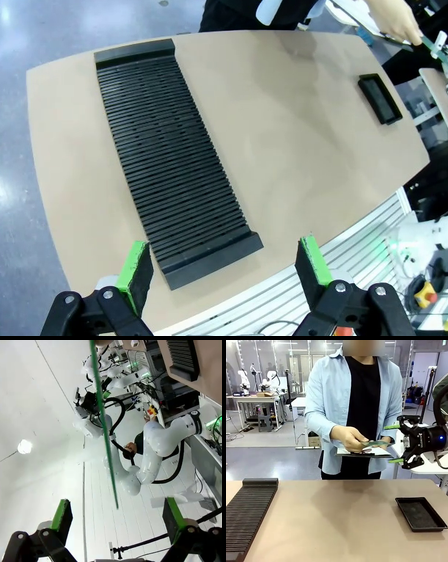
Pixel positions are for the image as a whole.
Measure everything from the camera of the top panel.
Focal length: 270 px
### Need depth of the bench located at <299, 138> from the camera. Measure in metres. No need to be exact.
0.62

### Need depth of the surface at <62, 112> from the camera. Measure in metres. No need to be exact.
0.45

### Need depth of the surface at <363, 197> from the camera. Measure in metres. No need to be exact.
0.63

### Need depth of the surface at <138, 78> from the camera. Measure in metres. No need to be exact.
0.51

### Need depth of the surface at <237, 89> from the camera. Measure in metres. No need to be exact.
0.61

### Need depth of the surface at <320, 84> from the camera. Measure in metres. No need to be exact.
0.72

